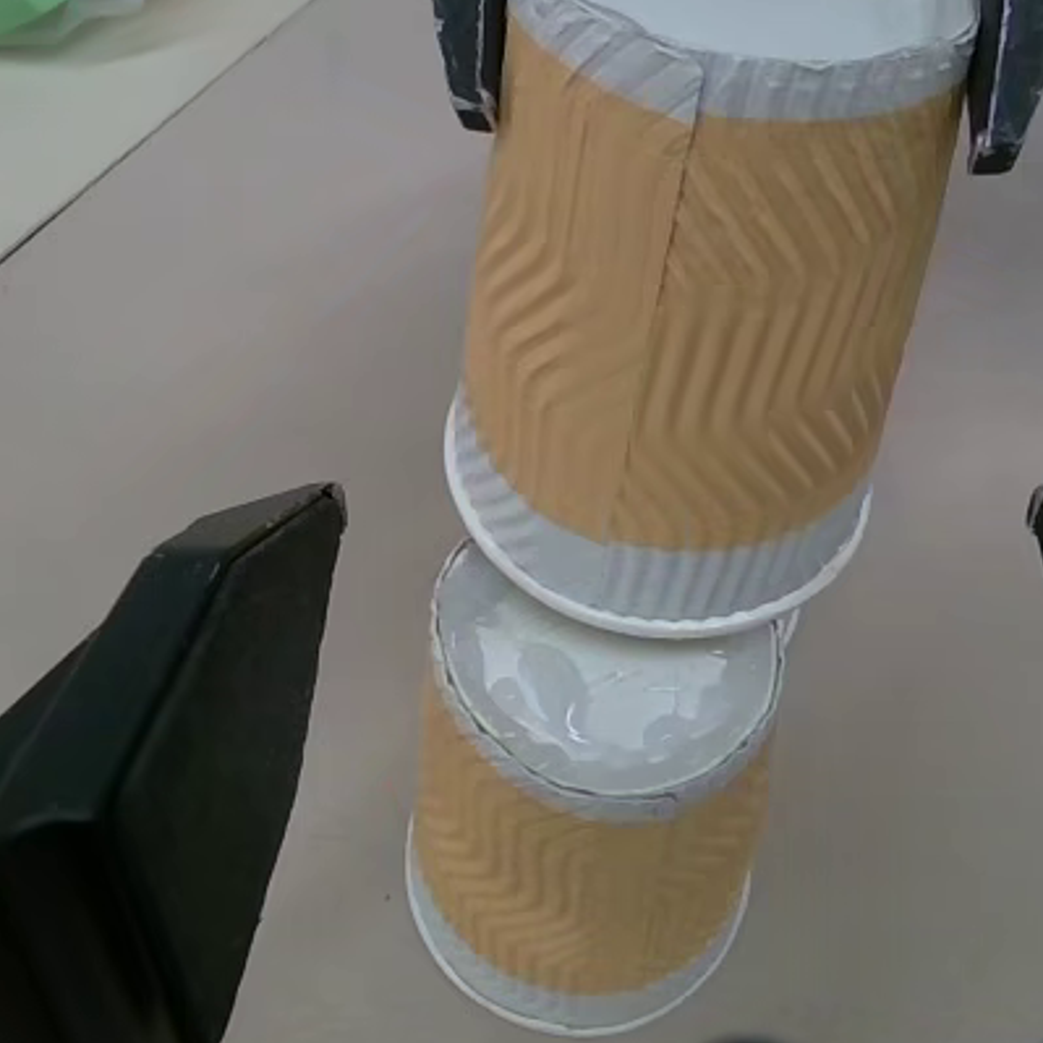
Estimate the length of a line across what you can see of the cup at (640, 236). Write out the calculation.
Physical span: about 4.7 cm
Opposite edges: (484, 217), (923, 273)
Apparent span = sqrt((923 - 484)^2 + (273 - 217)^2) = 443 px
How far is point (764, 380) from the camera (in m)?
0.108
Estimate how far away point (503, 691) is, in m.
0.139
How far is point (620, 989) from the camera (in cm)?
17.8
